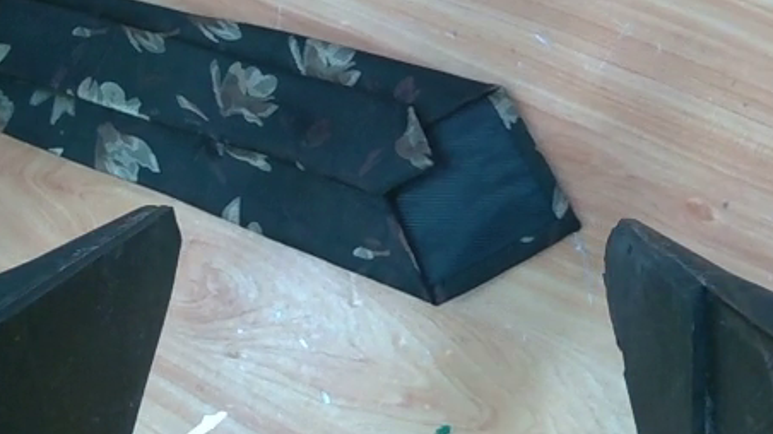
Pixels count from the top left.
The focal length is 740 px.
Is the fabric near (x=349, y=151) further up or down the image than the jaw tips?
up
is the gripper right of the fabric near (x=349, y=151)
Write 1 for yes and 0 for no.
1
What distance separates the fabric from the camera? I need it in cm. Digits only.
26.0
